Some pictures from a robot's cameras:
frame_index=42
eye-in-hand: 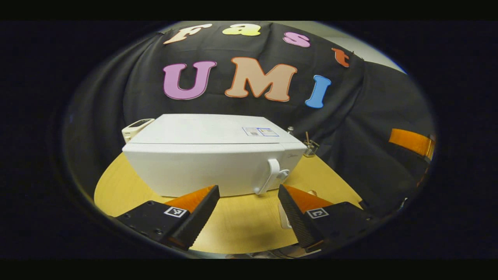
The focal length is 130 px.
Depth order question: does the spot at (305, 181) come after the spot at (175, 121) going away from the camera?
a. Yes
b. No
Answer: a.
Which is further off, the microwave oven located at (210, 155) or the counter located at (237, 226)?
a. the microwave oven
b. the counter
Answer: b.
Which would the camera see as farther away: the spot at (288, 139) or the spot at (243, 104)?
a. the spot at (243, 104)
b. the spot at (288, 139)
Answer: a.
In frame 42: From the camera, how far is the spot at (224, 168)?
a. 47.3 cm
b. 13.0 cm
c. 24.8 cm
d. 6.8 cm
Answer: c.
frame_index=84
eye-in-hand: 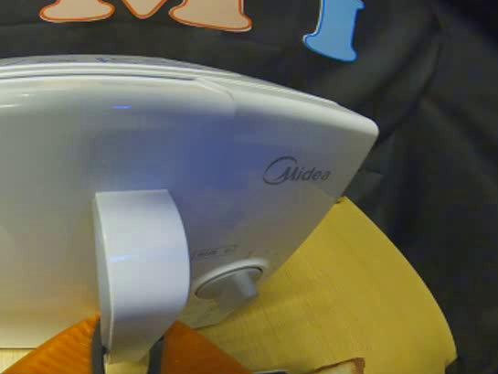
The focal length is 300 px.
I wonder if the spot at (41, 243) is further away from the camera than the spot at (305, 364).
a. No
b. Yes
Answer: a.
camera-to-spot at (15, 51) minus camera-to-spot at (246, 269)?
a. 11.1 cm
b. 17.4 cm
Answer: b.
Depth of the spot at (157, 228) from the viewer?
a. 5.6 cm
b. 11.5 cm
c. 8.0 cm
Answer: c.
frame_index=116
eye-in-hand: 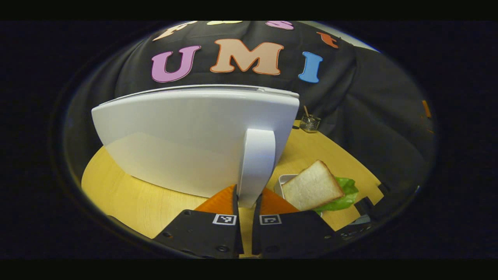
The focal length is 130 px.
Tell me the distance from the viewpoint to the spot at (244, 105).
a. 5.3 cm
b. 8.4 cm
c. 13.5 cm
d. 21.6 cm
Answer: b.
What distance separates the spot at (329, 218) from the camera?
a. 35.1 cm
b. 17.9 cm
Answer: b.
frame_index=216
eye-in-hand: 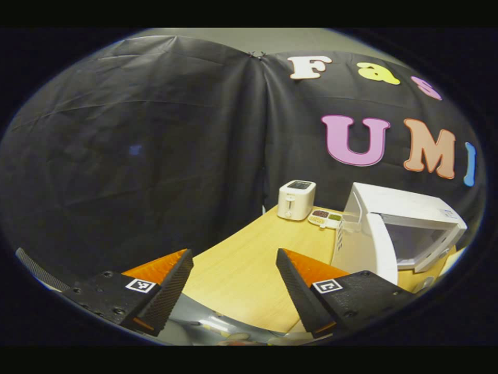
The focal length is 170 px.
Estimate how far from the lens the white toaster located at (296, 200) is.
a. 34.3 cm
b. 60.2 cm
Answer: b.
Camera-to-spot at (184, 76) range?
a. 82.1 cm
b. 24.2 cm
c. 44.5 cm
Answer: c.
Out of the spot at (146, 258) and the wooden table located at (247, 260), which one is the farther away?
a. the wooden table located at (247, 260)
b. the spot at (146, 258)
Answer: b.
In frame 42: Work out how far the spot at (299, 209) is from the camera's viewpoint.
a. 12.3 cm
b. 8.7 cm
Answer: b.
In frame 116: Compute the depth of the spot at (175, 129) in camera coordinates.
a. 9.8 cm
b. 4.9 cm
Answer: a.
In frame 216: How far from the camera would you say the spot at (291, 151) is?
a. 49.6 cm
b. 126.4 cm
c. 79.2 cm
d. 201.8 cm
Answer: c.
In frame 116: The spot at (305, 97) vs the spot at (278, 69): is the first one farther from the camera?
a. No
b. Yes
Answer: b.
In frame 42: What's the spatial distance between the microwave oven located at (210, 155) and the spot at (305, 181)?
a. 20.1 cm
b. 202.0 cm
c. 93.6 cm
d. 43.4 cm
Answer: d.
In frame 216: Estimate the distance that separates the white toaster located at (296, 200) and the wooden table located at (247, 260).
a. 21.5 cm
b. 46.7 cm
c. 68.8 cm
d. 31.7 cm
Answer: d.
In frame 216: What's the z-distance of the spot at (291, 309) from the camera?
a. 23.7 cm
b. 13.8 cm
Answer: a.
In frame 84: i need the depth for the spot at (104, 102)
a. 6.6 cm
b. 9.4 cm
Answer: a.
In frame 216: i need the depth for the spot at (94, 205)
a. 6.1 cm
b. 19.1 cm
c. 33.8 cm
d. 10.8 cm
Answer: c.
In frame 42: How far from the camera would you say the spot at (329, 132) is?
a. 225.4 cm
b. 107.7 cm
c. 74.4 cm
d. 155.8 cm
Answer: c.
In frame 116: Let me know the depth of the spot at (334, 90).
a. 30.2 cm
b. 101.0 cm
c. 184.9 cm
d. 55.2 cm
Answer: d.
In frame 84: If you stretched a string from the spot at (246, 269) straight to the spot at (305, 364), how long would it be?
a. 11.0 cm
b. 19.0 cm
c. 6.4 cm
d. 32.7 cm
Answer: b.
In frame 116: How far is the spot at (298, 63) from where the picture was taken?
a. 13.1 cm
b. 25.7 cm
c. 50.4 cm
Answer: c.
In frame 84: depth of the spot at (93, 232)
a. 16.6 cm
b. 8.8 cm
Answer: b.
